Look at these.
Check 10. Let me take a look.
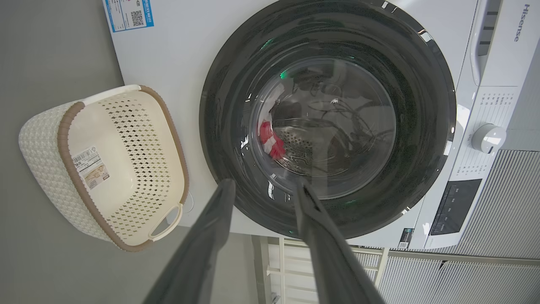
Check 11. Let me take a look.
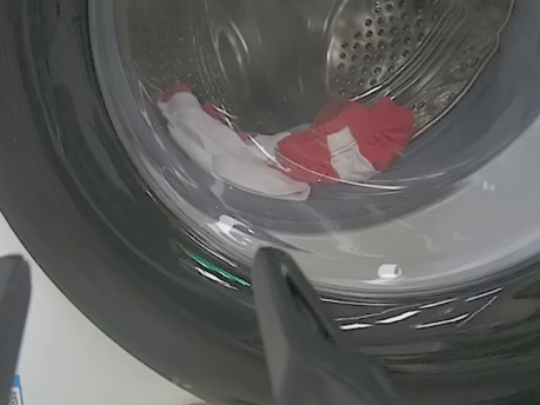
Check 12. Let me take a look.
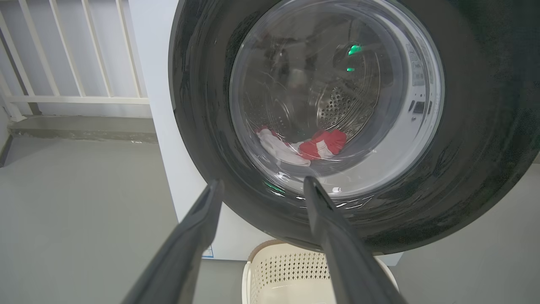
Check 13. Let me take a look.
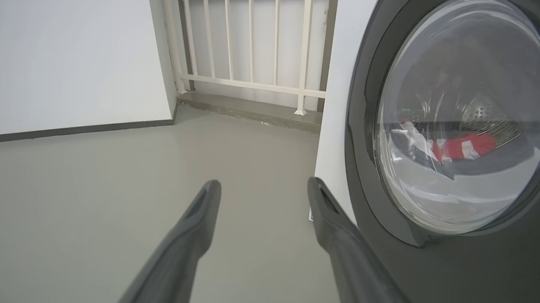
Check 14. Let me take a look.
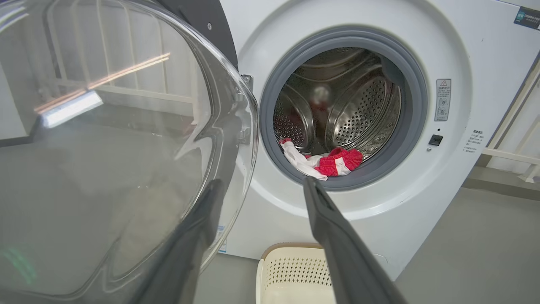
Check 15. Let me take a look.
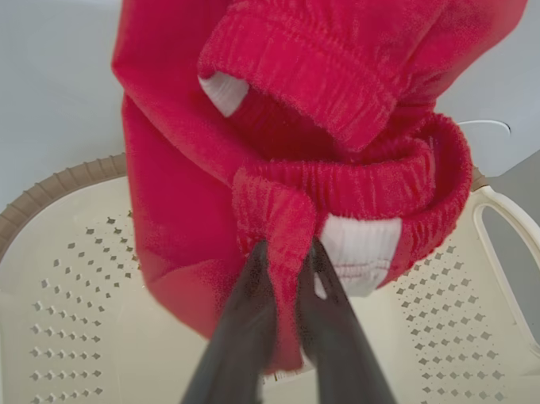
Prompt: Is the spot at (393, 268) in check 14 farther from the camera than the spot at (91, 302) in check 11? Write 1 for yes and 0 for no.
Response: 1

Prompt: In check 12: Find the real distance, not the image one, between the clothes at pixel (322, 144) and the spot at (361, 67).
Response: 17.0 centimeters

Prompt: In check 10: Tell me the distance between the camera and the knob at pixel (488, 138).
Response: 35.1 centimeters

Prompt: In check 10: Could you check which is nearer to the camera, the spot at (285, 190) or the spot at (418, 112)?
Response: the spot at (418, 112)

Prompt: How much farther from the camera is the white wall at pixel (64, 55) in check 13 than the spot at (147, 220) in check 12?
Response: 47.7 centimeters

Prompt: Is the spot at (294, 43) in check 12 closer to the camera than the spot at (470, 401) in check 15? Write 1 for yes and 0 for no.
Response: 0

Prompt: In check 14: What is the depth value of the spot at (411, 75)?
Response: 34.9 centimeters

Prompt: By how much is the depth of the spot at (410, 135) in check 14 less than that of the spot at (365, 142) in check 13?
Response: 9.9 centimeters

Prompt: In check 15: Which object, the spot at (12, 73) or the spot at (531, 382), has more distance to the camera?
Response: the spot at (531, 382)

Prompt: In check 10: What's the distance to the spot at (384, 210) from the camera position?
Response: 40.2 centimeters

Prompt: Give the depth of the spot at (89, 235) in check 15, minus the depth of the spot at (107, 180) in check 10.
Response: -21.4 centimeters

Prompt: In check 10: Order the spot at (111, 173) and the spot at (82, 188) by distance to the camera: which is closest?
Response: the spot at (82, 188)

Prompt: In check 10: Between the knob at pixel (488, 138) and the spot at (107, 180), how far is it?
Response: 76.3 centimeters

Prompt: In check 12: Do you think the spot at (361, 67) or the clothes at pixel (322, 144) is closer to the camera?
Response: the spot at (361, 67)

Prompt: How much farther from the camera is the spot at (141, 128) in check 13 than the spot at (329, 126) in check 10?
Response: 96.4 centimeters

